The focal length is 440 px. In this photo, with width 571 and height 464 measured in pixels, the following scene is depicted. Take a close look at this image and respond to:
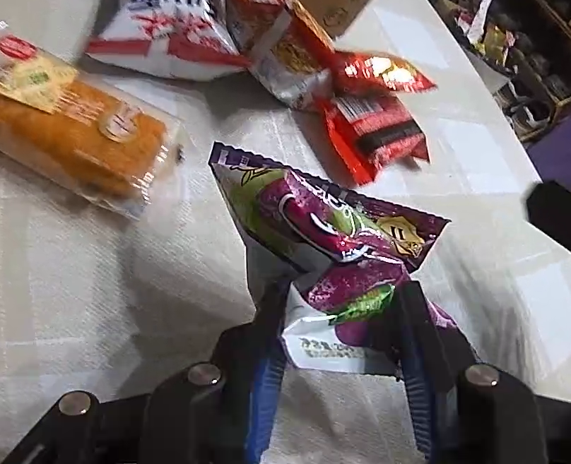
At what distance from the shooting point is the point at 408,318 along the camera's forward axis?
103 millimetres

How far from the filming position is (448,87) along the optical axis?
377 millimetres

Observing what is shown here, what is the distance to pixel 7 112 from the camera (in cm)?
15.4

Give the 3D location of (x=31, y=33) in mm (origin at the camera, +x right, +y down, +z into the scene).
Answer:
(-161, -114, 213)

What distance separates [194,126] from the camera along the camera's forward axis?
230 mm

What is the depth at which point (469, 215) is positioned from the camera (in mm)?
284

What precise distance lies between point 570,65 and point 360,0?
6.384 feet

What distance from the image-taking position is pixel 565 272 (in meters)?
0.32

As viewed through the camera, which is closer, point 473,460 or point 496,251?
point 473,460

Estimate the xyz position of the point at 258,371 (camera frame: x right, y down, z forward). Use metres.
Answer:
(-0.006, 0.028, 0.085)

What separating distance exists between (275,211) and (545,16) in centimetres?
226.5

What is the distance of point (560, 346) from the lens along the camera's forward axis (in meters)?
0.26

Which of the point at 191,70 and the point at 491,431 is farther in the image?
the point at 191,70

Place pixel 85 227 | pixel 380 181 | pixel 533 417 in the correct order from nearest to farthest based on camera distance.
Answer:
1. pixel 533 417
2. pixel 85 227
3. pixel 380 181

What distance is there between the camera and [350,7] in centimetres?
29.9

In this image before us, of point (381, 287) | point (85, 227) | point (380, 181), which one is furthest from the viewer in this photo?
point (380, 181)

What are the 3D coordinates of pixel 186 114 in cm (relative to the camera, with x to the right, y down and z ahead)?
(-5.6, -6.4, 23.1)

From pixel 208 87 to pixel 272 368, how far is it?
196mm

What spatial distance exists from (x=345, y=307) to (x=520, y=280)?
0.22 meters

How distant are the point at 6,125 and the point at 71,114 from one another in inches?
1.23

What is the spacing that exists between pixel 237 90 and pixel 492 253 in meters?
0.20

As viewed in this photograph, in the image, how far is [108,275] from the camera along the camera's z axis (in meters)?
0.17

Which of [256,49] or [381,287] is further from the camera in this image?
[256,49]
